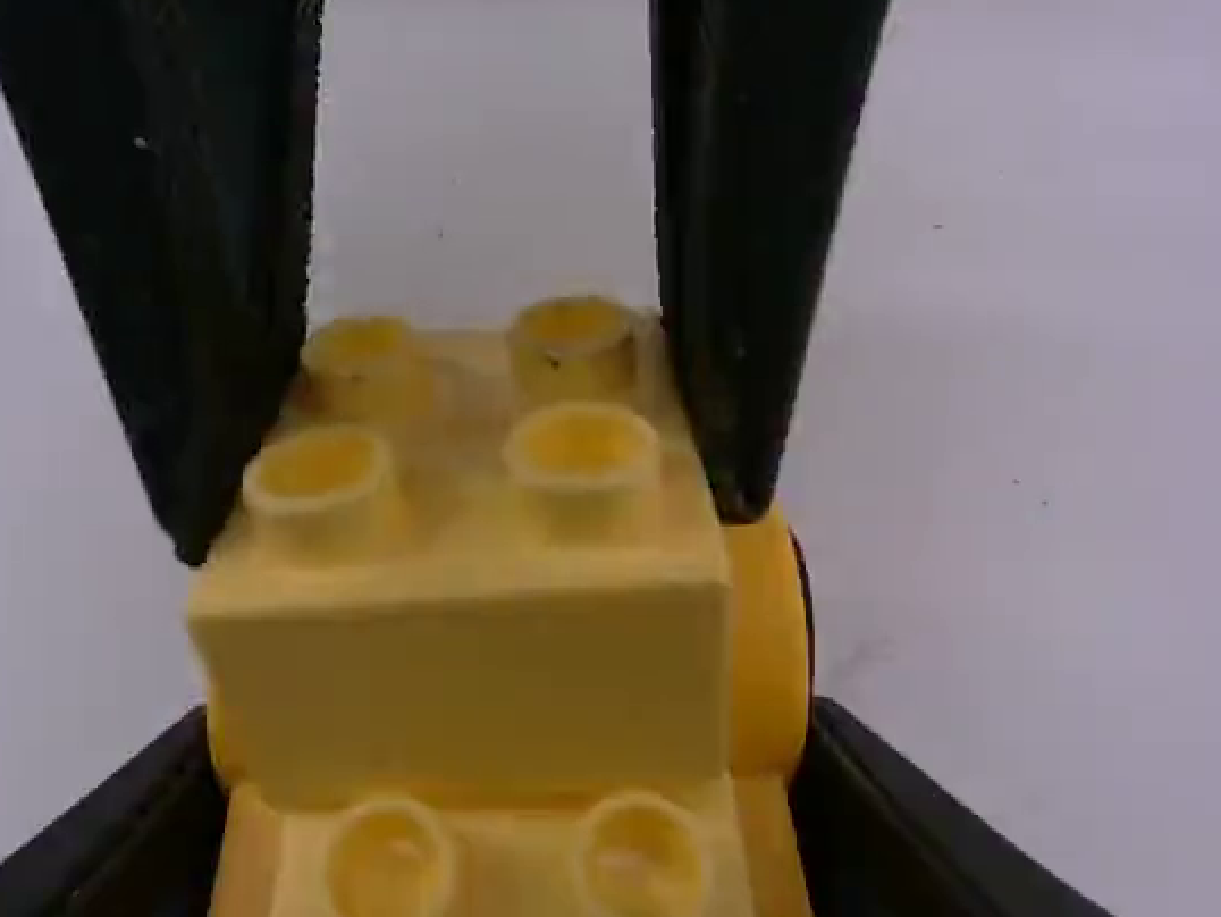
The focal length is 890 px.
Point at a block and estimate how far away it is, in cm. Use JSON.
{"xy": [638, 870], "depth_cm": 5.9}
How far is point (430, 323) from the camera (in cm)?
15.4
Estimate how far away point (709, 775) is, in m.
0.063
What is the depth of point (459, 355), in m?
0.073
